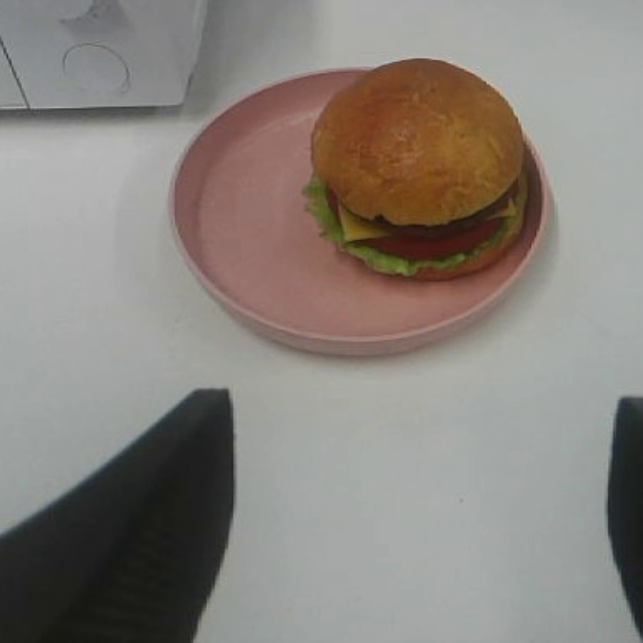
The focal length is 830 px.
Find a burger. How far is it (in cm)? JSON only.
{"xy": [418, 185], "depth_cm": 39.1}
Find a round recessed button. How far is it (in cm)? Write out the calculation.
Pixel: (92, 65)
Opposite edges: (64, 68), (127, 68)
Size in the image = 127 − 64 = 63 px
Physical size ≈ 3.5 cm
Depth = focal length × physical size / size in the image = 830 × 3.5 / 63 = 46.1 cm
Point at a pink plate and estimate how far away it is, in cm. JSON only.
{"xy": [252, 244], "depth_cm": 45.3}
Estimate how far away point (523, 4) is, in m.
0.619
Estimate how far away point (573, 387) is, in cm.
40.0
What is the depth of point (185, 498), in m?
0.092
